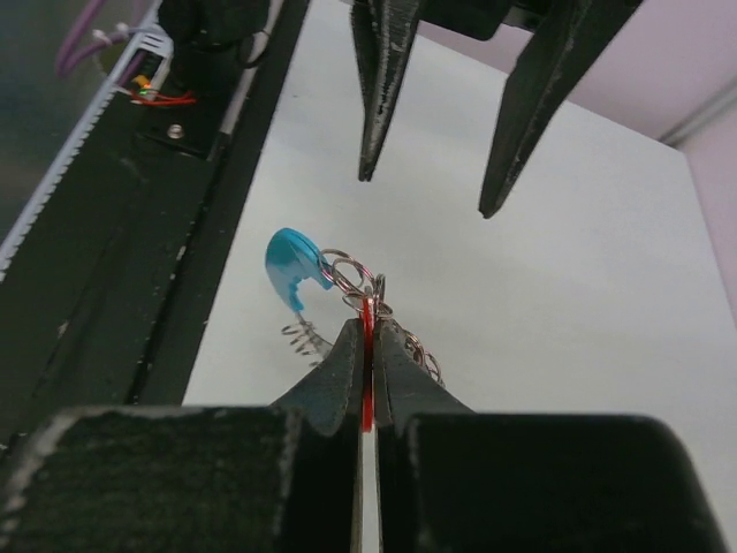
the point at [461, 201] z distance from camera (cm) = 57
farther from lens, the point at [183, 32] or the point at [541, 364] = point at [541, 364]
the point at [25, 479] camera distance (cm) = 3
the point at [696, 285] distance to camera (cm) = 66
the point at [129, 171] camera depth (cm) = 42
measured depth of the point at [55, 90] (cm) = 43
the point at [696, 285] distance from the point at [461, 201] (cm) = 40
